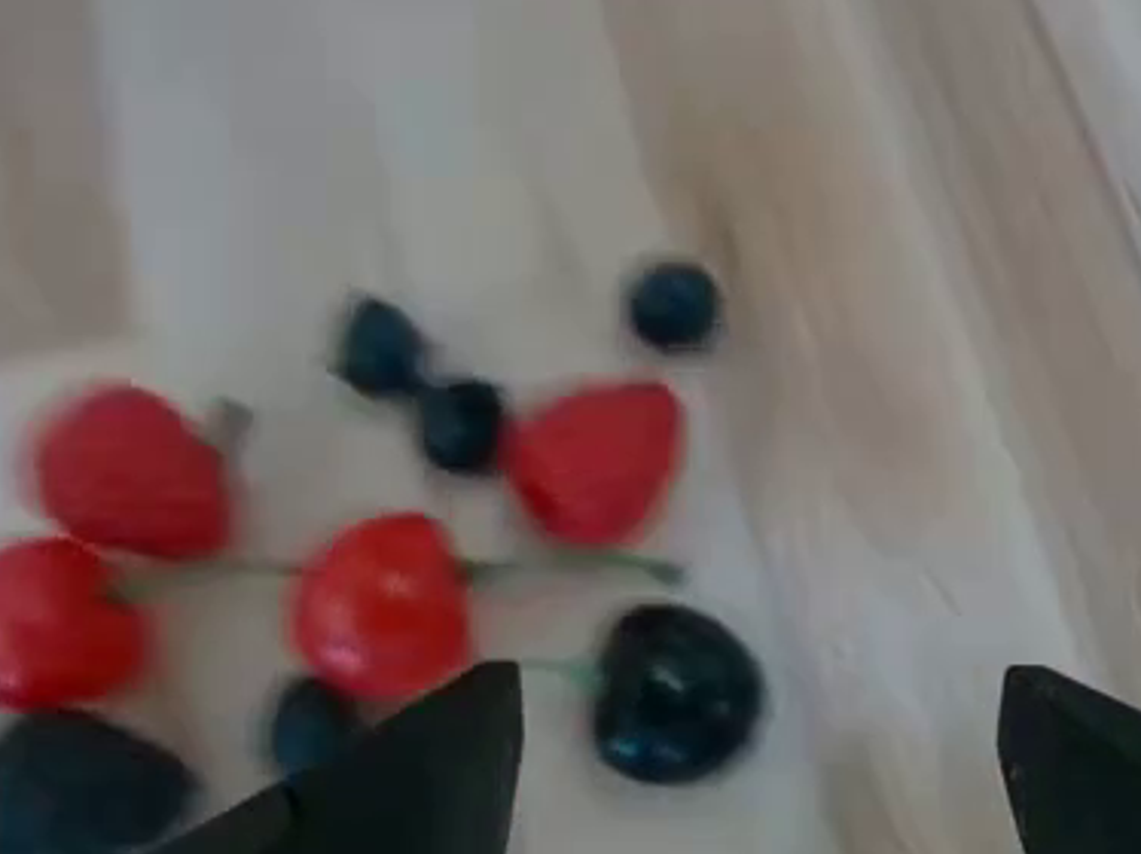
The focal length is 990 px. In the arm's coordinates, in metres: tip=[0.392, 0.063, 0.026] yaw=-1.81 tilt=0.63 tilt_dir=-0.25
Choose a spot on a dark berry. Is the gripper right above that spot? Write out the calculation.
Dark berry: pixel (675, 693)
Spot straight below the gripper: (752, 717)
Gap right in the picture ≈ -0.010 m
Gap up in the picture ≈ 0.003 m
Picture right, in the arm's axes = (cos(yaw), sin(yaw)) = (cos(-1.81), sin(-1.81)) = (-0.237, -0.972)
Picture up, in the arm's axes = (-sin(yaw), cos(yaw)) = (0.972, -0.237)
Move = gap right × picture right + gap up × picture up = -0.010 × (-0.237, -0.972) + 0.003 × (0.972, -0.237) = (0.005, 0.009) m
New position = tip + move = (0.392, 0.063) + (0.005, 0.009) = (0.397, 0.072) m
Distance to move = √(0.005² + 0.009²) = 0.010 m
Lined up (within 0.02 m)? 0.010 < 0.02, so yes
